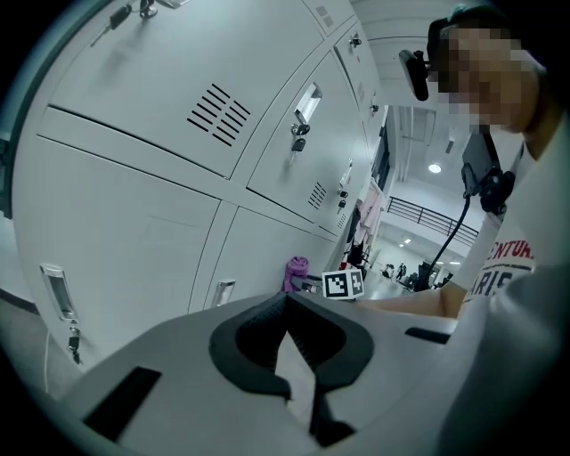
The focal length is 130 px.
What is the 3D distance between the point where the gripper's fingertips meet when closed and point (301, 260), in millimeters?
293

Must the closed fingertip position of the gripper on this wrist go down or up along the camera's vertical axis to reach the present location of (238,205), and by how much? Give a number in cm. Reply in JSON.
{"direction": "up", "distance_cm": 8.9}

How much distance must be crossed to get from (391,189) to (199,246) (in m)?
6.645

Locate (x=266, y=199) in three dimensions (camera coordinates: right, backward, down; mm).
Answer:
(-34, -241, -50)

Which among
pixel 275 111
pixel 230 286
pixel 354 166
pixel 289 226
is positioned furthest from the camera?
pixel 354 166

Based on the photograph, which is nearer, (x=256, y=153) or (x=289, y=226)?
(x=256, y=153)

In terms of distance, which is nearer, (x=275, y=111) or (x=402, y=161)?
(x=275, y=111)

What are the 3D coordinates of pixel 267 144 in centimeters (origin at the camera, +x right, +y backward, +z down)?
(-2.9, -19.7, -13.5)

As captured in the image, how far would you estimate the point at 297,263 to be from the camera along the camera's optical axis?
38.9 cm

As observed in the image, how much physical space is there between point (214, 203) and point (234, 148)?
83 mm

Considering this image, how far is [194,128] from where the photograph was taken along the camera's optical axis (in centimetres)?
11.9

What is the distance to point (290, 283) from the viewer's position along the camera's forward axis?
39.9cm

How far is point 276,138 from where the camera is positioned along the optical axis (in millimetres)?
203

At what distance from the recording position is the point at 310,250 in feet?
1.506

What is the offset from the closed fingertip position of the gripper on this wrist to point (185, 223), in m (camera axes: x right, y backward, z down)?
(-0.140, -0.045, -0.059)

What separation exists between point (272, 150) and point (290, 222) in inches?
6.51

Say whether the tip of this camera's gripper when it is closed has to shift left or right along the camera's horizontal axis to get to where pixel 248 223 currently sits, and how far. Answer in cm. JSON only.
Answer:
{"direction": "left", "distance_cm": 7.2}

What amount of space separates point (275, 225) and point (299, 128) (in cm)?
19.5

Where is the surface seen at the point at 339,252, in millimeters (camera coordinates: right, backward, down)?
(470, -1107, 217)

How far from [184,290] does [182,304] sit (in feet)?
0.107

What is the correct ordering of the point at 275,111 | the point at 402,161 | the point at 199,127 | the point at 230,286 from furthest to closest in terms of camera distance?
the point at 402,161 > the point at 230,286 > the point at 275,111 > the point at 199,127

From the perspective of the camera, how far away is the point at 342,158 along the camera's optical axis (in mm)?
386

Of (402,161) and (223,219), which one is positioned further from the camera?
(402,161)

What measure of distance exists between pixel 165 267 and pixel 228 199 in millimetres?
137

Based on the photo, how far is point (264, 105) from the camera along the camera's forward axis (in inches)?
6.38

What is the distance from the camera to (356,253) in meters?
2.026

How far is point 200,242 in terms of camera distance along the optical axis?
180 mm
